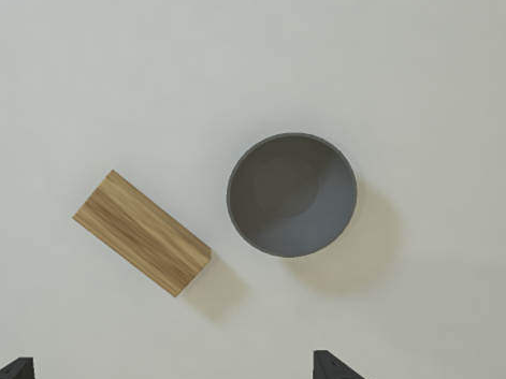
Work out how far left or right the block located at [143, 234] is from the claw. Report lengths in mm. left by 46
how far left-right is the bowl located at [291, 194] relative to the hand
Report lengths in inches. right by 3.7
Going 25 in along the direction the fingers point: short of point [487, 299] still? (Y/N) N
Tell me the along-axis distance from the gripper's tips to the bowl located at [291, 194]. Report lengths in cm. 29.5
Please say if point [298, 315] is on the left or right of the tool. right
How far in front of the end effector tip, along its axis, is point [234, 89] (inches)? 11.6
